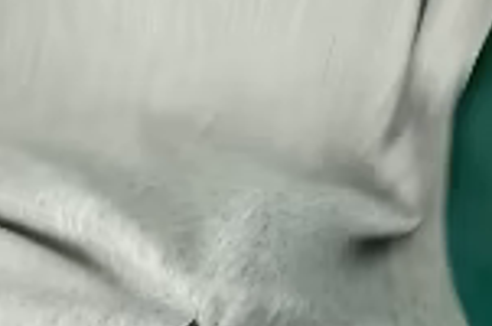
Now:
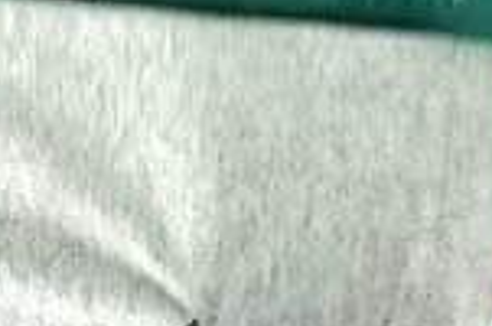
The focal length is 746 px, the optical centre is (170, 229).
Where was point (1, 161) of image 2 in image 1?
out of view
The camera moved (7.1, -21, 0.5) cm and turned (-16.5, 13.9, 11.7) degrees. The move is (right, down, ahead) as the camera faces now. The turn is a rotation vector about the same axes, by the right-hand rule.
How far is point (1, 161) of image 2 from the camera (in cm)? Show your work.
In image 1: out of view, so can't triangulate
Depth ≈ 18.9 cm
